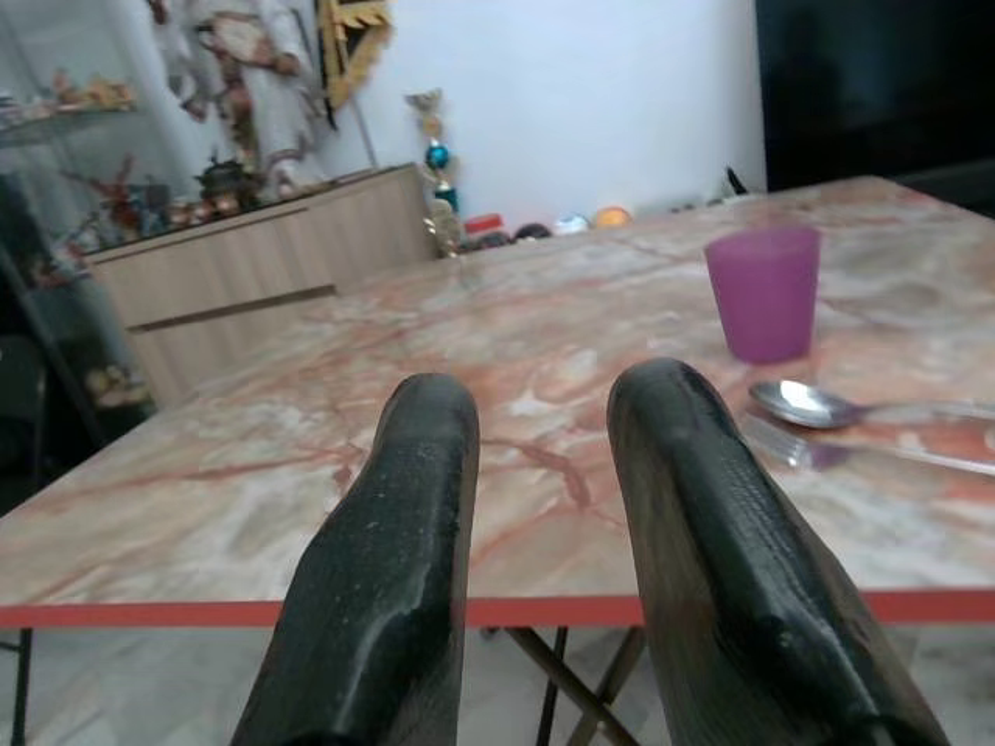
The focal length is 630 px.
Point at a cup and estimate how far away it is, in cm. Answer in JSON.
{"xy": [775, 303], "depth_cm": 41.2}
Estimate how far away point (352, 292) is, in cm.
105.0
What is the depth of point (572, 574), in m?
0.291
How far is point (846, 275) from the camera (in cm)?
57.5
